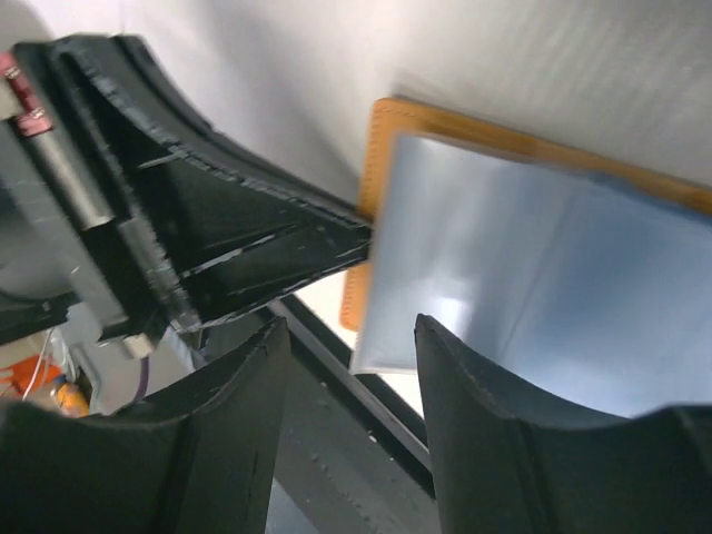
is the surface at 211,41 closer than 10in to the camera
Yes
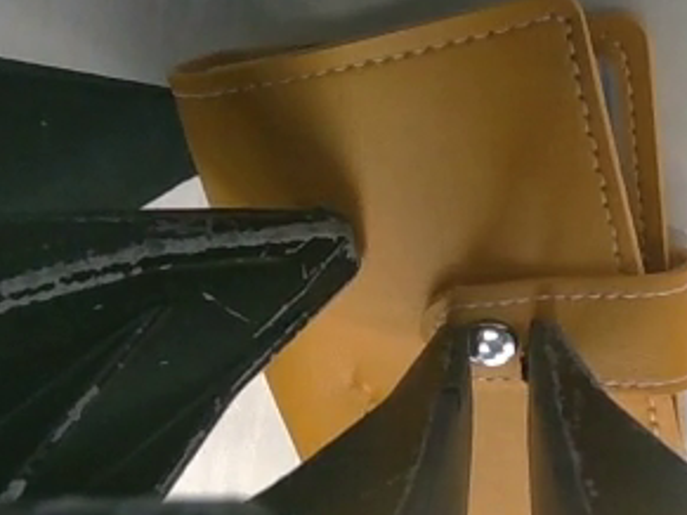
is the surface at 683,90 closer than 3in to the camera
No
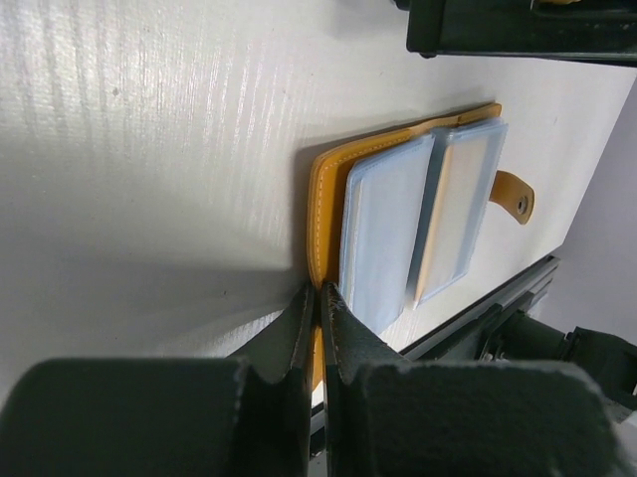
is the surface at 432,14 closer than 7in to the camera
Yes
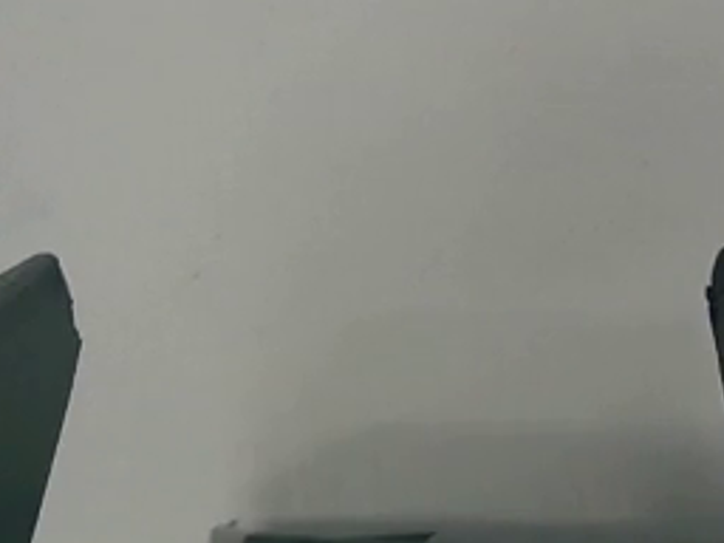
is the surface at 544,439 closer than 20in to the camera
Yes
